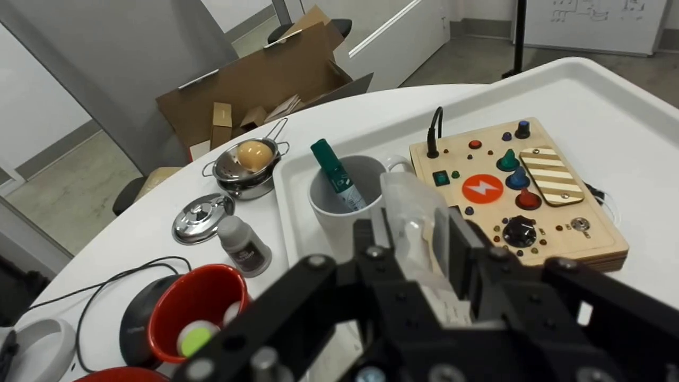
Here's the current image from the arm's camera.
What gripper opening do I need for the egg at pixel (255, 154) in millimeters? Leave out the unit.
47

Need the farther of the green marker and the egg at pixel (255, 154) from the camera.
egg

